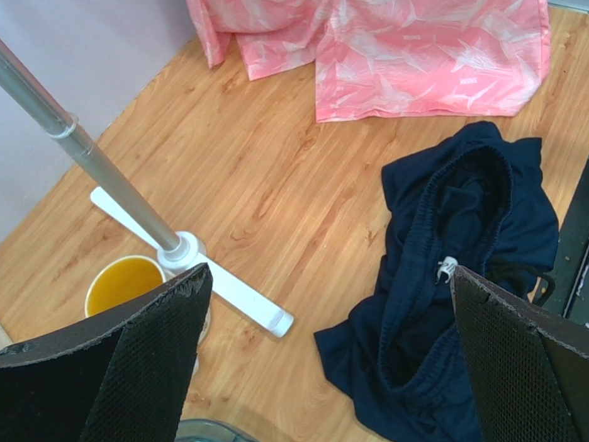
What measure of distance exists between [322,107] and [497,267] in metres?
0.361

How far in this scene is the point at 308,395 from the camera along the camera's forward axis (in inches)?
17.88

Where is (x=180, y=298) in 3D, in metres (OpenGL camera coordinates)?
(-0.033, -0.023, -0.122)

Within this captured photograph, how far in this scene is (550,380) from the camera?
7.6 centimetres

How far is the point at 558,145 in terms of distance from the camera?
20.49 inches

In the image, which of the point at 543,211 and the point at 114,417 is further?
the point at 543,211

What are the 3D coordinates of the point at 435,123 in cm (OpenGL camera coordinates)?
(20.6, 14.2, -58.0)

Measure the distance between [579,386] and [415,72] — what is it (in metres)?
0.627

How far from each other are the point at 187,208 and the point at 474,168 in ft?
1.310

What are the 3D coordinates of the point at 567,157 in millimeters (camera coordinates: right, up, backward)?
(364, 85, -509)

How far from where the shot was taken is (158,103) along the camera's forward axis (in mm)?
728

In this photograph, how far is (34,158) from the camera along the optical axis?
0.655 metres

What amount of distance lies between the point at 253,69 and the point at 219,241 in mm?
318

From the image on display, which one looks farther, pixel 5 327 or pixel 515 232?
pixel 5 327

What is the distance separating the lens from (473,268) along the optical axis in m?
0.399

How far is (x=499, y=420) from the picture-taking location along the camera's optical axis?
0.100m

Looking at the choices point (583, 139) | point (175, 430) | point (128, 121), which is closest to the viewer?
point (175, 430)

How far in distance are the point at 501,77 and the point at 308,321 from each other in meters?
0.438

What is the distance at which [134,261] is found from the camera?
1.472 feet

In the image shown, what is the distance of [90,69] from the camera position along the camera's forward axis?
0.669 metres

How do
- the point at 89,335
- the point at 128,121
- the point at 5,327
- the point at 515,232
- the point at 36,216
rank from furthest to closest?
the point at 128,121 > the point at 36,216 > the point at 5,327 > the point at 515,232 > the point at 89,335

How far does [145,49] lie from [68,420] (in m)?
0.767
